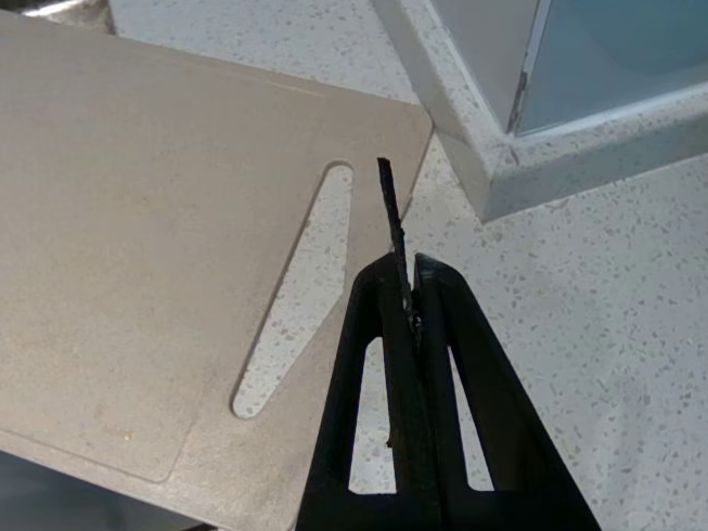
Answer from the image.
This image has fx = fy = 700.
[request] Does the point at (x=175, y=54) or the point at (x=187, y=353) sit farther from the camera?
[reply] That's the point at (x=175, y=54).
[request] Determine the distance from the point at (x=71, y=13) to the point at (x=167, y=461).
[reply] About 60.1 centimeters.
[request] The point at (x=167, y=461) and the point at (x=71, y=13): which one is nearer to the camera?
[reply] The point at (x=167, y=461) is closer to the camera.
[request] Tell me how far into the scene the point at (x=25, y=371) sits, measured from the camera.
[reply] Maybe 33.1 centimeters.
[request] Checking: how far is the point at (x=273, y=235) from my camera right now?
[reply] About 36.1 centimeters.
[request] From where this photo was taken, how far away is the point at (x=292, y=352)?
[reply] It's about 33.3 centimeters away.
